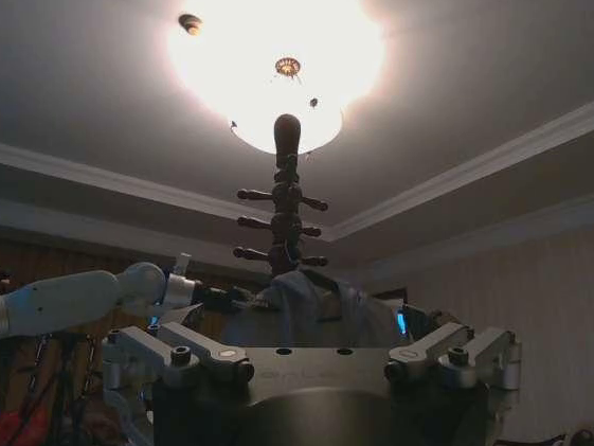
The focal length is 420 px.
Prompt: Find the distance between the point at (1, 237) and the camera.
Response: 401 cm.

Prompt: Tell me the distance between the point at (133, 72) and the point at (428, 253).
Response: 361 cm.

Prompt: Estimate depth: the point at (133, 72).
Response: 231 cm.

